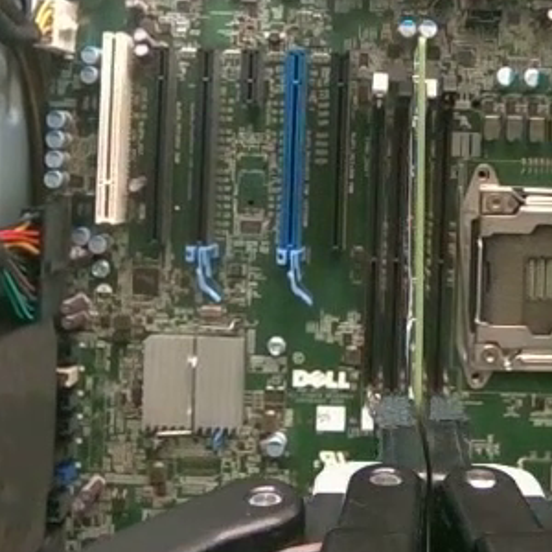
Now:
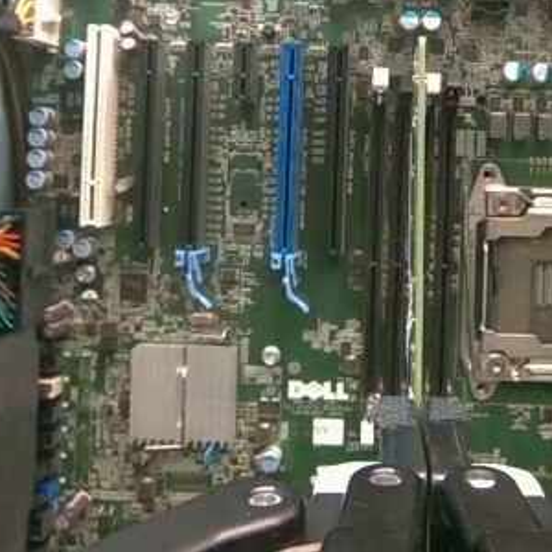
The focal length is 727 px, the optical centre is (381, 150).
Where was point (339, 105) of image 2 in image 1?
[341, 109]
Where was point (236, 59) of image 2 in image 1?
[243, 65]
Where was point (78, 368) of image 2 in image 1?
[93, 358]
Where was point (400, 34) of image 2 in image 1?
[398, 41]
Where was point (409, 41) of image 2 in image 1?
[407, 48]
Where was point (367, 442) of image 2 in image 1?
[367, 428]
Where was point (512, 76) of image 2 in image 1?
[505, 81]
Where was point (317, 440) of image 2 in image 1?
[320, 427]
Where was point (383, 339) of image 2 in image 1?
[383, 331]
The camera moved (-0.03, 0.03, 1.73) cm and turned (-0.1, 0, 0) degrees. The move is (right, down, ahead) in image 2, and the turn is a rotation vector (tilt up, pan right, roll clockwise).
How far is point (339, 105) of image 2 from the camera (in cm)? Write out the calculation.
In image 1: (341, 109)
Lens distortion: small
With the camera's turn undone = (341, 109) rotated by (0.1, 0, 0) degrees = (341, 108)
Disparity in y = 108 − 105 = 3 px, too small to triangulate
Estimated depth ≈ 31.4 cm
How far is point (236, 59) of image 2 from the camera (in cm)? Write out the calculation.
In image 1: (243, 65)
Lens distortion: small
With the camera's turn undone = (243, 65) rotated by (0.1, 0, 0) degrees = (243, 64)
Disparity in x = 243 − 236 = 7 px, too small to triangulate
Estimated depth ≈ 31.3 cm
